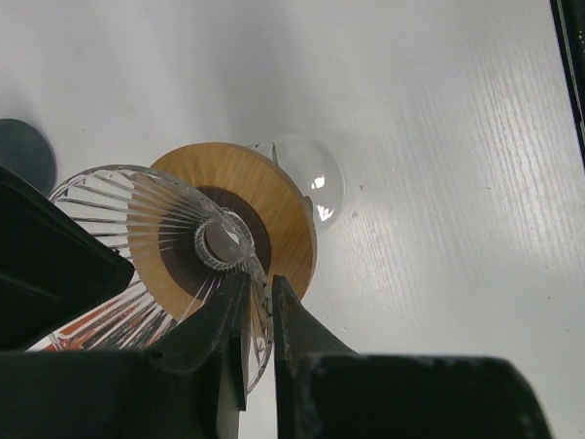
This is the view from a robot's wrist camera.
Q: does the gripper need to shift right to line up with the round wooden collar seen at (238, 177)
Yes or no?
A: no
Q: Would a 0.078 metres advance of the TCP along its approach vector fall short of the round wooden collar seen at (238, 177)? Yes or no?
A: no
